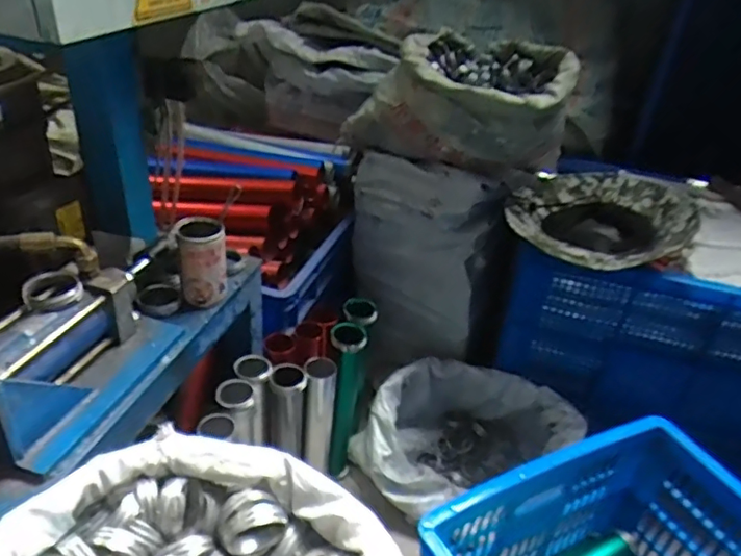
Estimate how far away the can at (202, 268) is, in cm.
81.9
